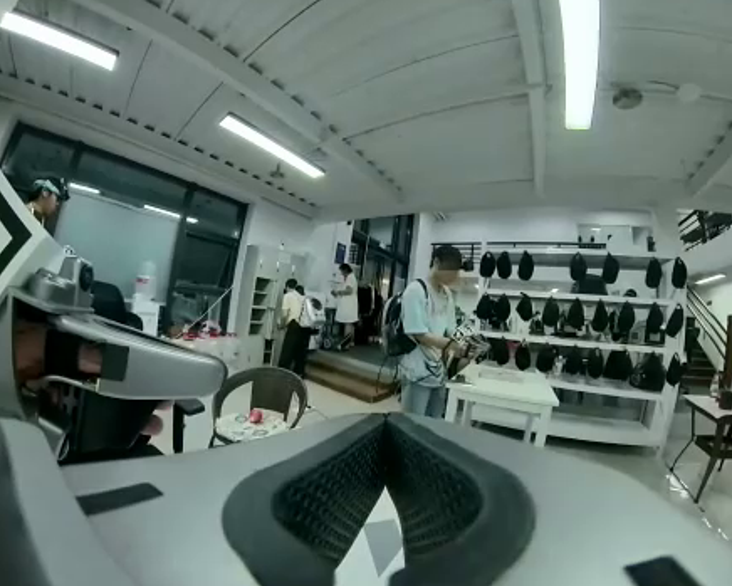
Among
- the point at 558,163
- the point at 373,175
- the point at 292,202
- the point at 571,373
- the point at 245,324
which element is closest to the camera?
the point at 571,373

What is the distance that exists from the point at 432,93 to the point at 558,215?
3.37 meters

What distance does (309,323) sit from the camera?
324.1 cm

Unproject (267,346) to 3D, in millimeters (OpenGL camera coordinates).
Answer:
(-1494, -812, -3725)

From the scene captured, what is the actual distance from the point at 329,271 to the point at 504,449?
5.00m

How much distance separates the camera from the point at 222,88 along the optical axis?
177.6 cm

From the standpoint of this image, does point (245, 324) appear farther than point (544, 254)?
Yes

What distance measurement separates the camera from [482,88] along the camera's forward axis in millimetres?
1494

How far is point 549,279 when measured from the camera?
204.7 centimetres

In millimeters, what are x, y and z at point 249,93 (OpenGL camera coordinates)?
(-965, 1587, -1644)

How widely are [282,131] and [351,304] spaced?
2937 millimetres

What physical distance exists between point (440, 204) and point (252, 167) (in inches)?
107.56

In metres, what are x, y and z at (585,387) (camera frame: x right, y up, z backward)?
(1.846, -0.817, -1.646)

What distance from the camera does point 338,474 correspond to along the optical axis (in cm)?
7.4

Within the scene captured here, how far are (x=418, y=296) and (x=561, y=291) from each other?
1564mm

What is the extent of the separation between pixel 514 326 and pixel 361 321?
3266 millimetres

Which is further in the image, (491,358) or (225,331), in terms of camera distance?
(225,331)

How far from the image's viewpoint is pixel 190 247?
3340 mm

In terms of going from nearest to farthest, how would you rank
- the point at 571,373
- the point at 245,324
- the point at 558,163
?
the point at 571,373 < the point at 558,163 < the point at 245,324

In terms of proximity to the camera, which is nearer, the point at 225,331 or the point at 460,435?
the point at 460,435

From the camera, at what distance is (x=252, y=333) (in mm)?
3680

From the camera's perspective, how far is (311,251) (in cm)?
464.2

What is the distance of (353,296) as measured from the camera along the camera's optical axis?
179.04 inches
